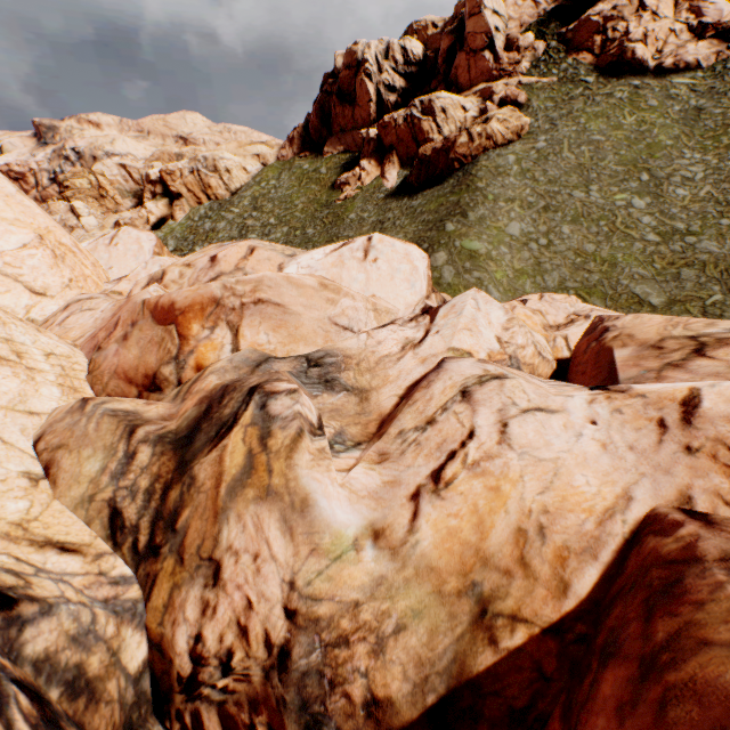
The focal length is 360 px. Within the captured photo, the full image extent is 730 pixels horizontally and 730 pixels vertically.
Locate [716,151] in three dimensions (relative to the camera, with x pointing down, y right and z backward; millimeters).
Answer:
(-16122, 26527, -27516)

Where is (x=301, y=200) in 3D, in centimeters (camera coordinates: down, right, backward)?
(-2045, -785, -4528)

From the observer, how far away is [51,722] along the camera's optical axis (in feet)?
12.4

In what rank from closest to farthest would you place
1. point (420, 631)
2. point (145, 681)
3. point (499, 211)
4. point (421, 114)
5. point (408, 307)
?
1. point (420, 631)
2. point (145, 681)
3. point (408, 307)
4. point (499, 211)
5. point (421, 114)

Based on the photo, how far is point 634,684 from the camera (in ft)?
10.6

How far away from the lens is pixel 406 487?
20.4ft

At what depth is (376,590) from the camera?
5297 mm

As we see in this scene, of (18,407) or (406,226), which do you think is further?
(406,226)

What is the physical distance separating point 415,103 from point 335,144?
13.8m

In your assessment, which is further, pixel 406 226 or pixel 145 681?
pixel 406 226

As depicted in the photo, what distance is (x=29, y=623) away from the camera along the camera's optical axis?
4488 millimetres

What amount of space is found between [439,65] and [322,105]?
1622 cm

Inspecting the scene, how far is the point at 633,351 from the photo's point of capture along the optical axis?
30.1 feet

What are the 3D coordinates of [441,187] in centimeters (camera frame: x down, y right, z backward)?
(-1616, 701, -3325)

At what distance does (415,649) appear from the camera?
16.1 feet

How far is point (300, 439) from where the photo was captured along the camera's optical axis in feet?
20.2

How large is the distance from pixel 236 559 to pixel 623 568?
17.4 feet

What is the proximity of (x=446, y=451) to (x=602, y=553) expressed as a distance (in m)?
2.54

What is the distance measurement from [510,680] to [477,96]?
167ft

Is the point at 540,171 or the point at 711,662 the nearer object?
the point at 711,662

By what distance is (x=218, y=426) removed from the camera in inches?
263

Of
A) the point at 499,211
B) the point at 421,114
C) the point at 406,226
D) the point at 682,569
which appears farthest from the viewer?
the point at 421,114

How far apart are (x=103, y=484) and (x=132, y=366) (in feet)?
11.9
